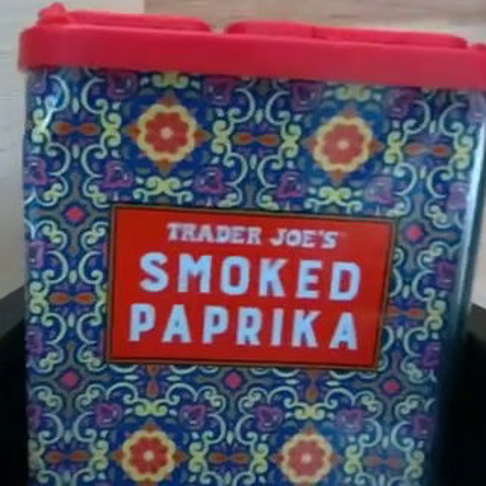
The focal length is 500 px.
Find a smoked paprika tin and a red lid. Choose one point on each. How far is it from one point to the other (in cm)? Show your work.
Smoked paprika tin: pixel (258, 153), depth: about 6.1 cm
Red lid: pixel (76, 38), depth: about 5.9 cm
Offset in the image plane: about 2.6 cm
Depth offset = 6.1 - 5.9 = 0.2 cm
Total distance = sqrt(offset in the image plane^2 + depth offset^2) = sqrt(2.6^2 + 0.2^2) = 2.6 cm
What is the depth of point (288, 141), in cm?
6.1
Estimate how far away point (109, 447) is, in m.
0.067
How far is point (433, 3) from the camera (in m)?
0.102
